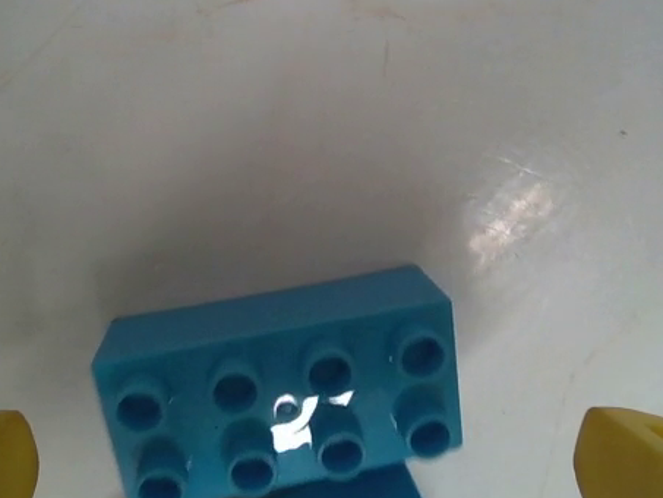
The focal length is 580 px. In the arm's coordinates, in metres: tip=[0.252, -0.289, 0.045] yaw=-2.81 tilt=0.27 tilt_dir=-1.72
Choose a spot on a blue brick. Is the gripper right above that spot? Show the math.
Blue brick: pixel (251, 396)
Going straight down, the gripper lands at: (298, 414)
Offset right in the picture ~ -0.008 m
Offset up in the picture ~ 0.005 m
Picture right, in the arm's axes = (cos(yaw), sin(yaw)) = (cos(-2.81), sin(-2.81)) = (-0.946, -0.326)
Picture up, in the arm's axes = (-sin(yaw), cos(yaw)) = (0.326, -0.946)
Move = offset right * picture right + offset up * picture up = -0.008 * (-0.946, -0.326) + 0.005 * (0.326, -0.946) = (0.009, -0.002) m
Goal = tip + move = (0.252, -0.289) + (0.009, -0.002) = (0.261, -0.291) m
Distance to move = sqrt(0.009**2 + (-0.002)**2) = 0.009 m
Lined up (within 0.02 m)? 0.009 < 0.02, so yes
